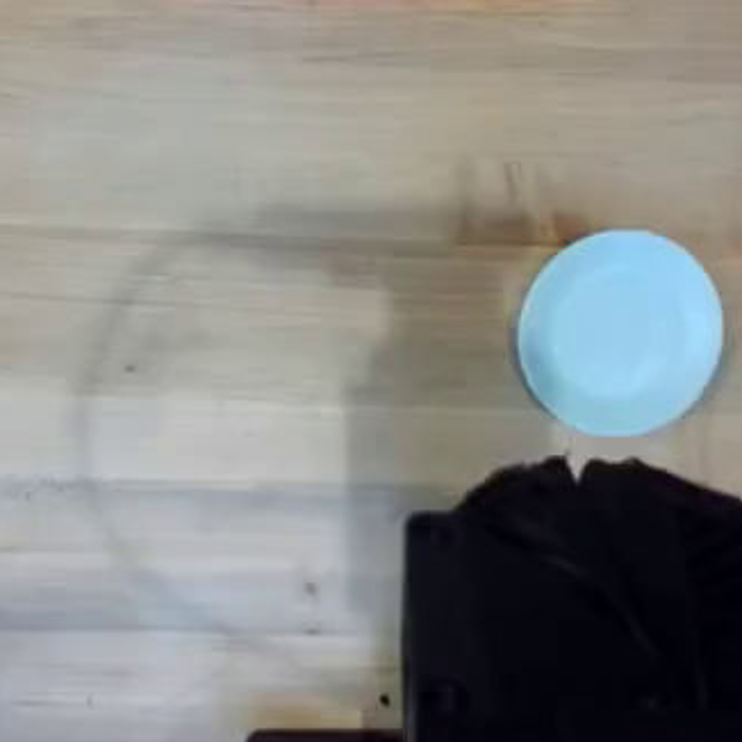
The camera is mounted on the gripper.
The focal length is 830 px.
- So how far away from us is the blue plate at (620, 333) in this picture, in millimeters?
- 463 mm
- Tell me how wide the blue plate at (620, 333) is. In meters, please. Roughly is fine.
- 0.12 m
